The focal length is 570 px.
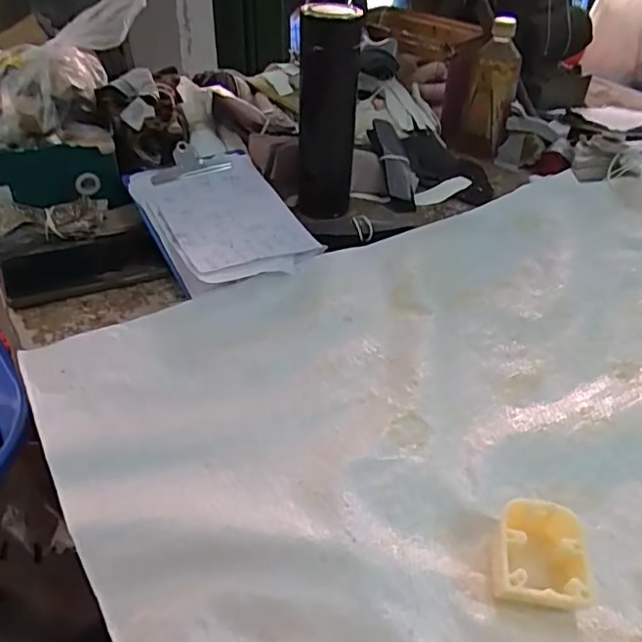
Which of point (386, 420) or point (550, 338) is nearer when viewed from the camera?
point (386, 420)

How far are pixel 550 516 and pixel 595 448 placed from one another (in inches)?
4.13

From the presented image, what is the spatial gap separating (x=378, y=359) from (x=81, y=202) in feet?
1.138

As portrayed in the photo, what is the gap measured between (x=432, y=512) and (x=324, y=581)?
86 millimetres

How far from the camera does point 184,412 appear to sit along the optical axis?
1.449ft

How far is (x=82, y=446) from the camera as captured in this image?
1.333ft

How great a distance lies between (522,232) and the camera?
0.657m

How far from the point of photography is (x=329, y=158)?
0.675 m

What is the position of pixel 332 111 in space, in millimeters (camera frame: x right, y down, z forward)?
(13, -242, 651)

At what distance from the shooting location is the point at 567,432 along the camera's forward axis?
428 millimetres

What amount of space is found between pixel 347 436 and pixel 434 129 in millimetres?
610

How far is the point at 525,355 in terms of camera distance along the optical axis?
0.509m

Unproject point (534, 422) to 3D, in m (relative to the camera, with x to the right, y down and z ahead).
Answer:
(0.164, 0.078, 0.436)

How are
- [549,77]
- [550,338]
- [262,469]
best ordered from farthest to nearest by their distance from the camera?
[549,77], [550,338], [262,469]

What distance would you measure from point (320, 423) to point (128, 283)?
0.844 feet

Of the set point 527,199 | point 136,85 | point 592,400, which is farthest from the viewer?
point 527,199

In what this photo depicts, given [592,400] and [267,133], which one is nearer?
[592,400]

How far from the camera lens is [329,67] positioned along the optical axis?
2.005ft

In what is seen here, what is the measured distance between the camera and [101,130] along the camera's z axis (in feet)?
2.077

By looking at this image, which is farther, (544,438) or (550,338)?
(550,338)

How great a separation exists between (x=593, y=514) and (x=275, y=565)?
216 millimetres

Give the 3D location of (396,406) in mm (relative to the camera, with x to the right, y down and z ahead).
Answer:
(58, 65, 435)

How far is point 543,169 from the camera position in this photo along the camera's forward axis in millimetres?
809
